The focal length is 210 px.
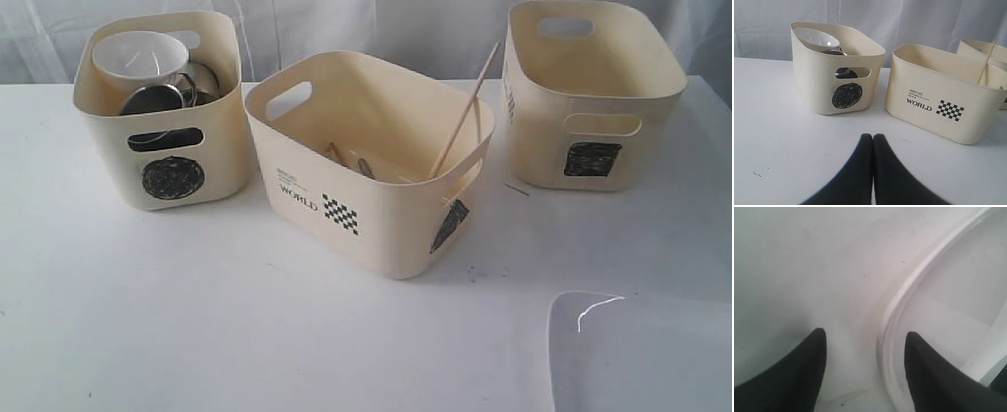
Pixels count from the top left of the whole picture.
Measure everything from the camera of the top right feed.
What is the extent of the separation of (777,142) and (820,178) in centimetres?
10.7

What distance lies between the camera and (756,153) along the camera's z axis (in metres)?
0.330

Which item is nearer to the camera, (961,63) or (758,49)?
(961,63)

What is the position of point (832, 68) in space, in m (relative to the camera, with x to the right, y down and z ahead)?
(-0.068, -0.045, 0.387)

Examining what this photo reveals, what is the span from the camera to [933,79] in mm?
400

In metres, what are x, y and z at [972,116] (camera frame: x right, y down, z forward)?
(0.194, 0.045, 0.399)

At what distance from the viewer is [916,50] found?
22.21 inches

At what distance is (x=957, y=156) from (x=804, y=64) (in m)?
0.347

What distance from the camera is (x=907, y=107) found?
18.10 inches

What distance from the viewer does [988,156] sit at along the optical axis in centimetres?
42.9

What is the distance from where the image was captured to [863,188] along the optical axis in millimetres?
68

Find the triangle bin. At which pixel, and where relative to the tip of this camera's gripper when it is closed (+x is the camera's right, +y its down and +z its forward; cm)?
[935, 106], offset (13.1, -0.4, 30.6)

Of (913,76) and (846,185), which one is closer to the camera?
(846,185)

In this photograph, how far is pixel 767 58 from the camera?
73.4cm

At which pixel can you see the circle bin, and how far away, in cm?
[845, 94], 43.4 cm

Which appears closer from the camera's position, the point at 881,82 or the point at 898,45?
the point at 881,82

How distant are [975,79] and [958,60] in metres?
0.065

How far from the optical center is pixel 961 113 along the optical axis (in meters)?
0.404

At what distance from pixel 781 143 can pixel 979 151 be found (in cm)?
38.7
